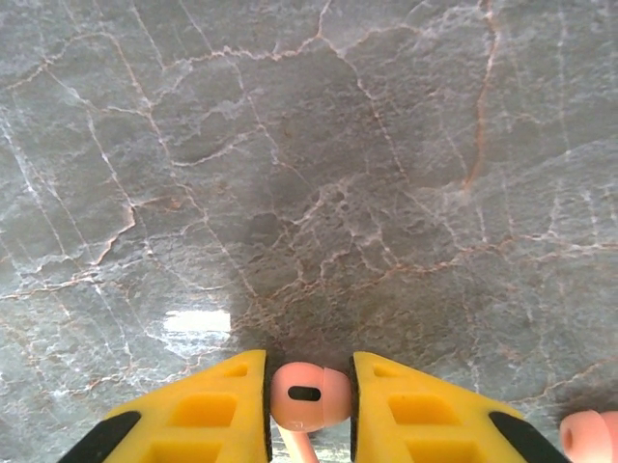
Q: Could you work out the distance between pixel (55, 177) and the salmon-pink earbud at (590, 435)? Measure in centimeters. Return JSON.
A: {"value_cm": 13.8}
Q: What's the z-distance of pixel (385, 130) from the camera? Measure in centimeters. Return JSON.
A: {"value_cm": 7.9}
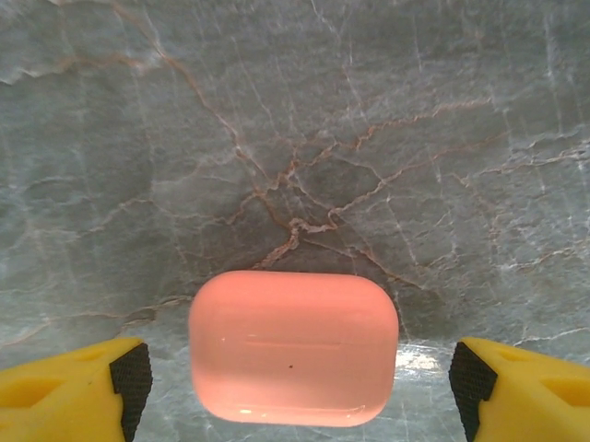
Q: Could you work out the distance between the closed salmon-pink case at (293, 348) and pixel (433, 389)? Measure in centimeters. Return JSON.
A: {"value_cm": 5.4}
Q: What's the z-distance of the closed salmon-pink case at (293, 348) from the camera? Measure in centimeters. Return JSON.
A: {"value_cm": 9.9}
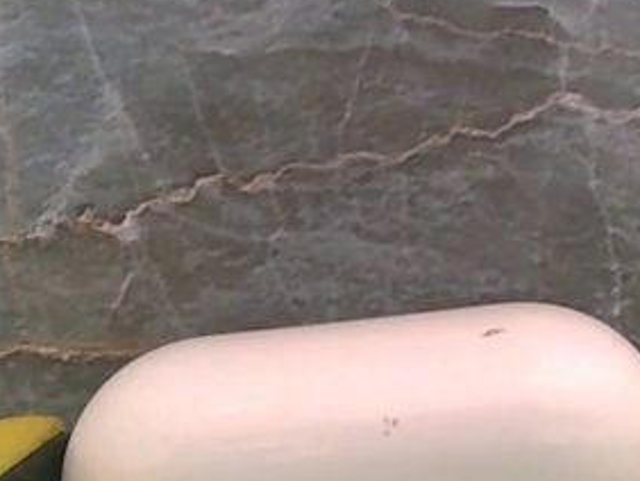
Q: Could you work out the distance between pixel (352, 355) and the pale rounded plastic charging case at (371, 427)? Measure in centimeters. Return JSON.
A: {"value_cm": 0.7}
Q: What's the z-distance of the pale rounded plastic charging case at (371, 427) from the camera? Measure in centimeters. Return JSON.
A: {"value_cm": 7.9}
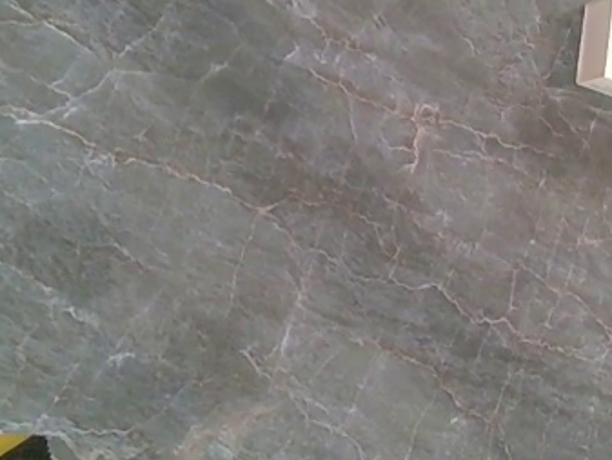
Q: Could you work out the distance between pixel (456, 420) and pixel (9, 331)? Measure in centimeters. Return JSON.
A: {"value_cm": 12.7}
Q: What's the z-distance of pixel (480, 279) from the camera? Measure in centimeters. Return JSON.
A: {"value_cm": 22.2}
